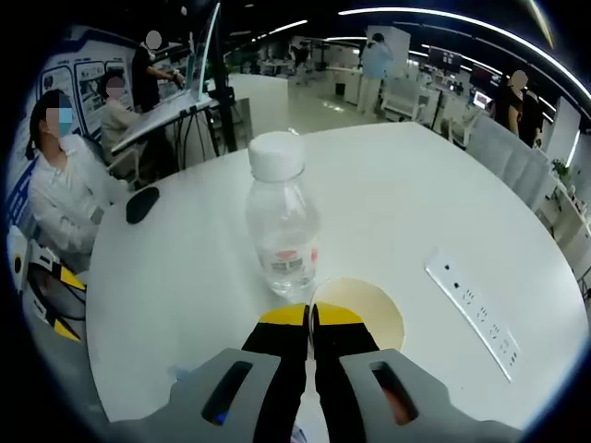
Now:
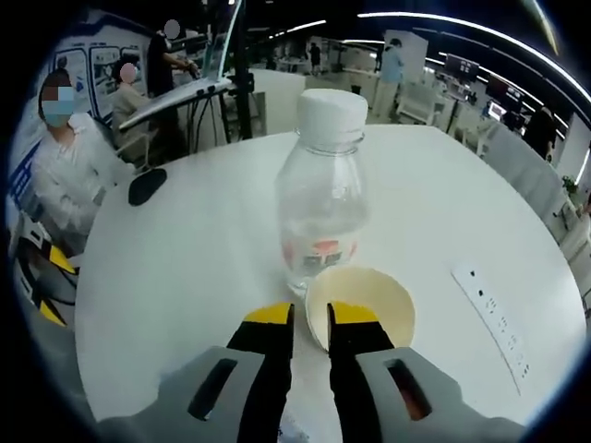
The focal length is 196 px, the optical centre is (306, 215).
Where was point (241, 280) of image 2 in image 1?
[231, 284]
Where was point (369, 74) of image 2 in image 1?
[353, 71]
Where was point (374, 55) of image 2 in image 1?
[357, 52]
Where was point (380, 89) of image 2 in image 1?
[364, 86]
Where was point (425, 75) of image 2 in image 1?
[409, 68]
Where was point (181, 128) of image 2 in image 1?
[168, 139]
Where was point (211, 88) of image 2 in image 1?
[192, 107]
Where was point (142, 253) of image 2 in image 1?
[144, 267]
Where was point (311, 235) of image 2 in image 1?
[274, 247]
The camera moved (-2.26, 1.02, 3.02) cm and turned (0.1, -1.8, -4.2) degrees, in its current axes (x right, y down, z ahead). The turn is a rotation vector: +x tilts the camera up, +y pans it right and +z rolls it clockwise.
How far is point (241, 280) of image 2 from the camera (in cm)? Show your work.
Match in image 1: (231, 284)
Lens distortion: too large to triangulate
Estimated depth ≈ 19.5 cm
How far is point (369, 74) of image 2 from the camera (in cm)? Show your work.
Match in image 1: (353, 71)
Lens distortion: too large to triangulate
Estimated depth ≈ 312.4 cm
